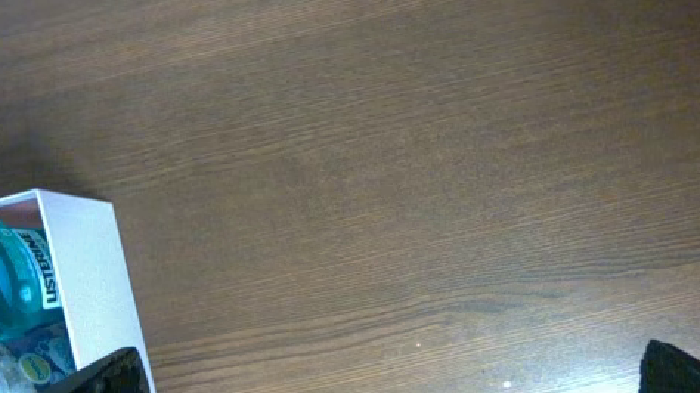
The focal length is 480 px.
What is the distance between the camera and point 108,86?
0.44 metres

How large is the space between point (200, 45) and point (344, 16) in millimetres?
132

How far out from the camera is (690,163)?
0.40m

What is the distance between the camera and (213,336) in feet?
1.32

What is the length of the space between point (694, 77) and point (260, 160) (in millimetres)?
393

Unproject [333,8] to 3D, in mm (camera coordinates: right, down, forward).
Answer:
(-15, -170, 435)

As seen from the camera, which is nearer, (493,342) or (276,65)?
(493,342)

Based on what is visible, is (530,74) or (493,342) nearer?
(493,342)

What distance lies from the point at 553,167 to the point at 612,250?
3.38 inches

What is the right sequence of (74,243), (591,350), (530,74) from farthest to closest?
(530,74)
(591,350)
(74,243)

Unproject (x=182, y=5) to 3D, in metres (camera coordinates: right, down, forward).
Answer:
(-0.151, -0.173, 0.443)

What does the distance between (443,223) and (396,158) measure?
0.07m

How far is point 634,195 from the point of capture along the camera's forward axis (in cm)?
39.9

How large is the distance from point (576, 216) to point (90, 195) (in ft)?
1.37

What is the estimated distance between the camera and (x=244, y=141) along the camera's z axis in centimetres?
42.3

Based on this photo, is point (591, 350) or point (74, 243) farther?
point (591, 350)

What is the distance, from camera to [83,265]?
1.156ft

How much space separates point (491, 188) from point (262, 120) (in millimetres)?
207

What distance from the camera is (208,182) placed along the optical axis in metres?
0.42

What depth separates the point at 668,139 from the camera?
15.90 inches

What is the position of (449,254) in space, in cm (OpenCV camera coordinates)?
(8.5, 4.9, 40.1)

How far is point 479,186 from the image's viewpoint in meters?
0.41

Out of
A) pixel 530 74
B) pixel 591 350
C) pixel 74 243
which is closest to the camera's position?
pixel 74 243
